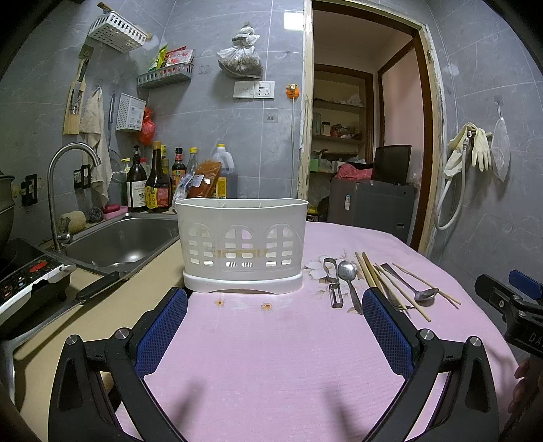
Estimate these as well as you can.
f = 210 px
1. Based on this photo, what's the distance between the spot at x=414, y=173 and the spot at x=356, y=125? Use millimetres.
Roughly 1060 millimetres
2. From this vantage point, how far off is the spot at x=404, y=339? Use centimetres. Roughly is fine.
Roughly 6 centimetres
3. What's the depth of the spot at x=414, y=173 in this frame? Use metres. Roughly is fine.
Roughly 1.19 metres
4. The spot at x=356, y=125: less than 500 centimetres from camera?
Yes
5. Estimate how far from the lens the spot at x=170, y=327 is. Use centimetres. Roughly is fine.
Roughly 8 centimetres
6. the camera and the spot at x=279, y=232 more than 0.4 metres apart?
No
